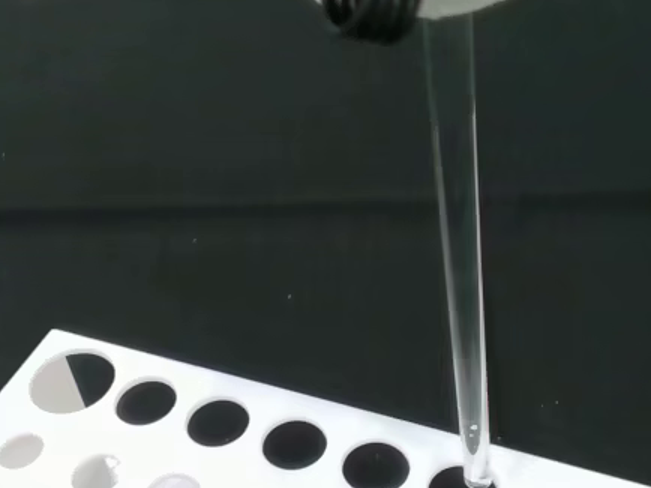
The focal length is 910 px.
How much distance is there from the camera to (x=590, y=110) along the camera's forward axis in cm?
59.8

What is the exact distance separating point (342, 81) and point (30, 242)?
24.1cm

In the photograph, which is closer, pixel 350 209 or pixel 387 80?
pixel 350 209

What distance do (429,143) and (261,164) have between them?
0.11 m

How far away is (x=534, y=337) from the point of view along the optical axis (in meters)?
0.45

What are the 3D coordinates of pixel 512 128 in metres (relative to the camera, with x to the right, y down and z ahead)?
(0.118, -0.073, 0.589)

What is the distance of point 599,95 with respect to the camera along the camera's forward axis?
2.005 feet

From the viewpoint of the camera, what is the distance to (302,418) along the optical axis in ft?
1.03

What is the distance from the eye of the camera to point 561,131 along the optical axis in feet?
1.91

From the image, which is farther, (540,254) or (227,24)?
(227,24)

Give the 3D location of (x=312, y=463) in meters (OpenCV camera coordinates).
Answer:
(-0.004, 0.074, 0.305)

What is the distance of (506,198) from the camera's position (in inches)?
21.11

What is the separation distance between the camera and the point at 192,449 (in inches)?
11.96

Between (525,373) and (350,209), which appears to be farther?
(350,209)

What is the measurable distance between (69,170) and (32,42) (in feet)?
0.58

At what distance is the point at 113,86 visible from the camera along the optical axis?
0.65 m

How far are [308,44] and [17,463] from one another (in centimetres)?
44.1

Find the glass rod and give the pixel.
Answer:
(458, 227)
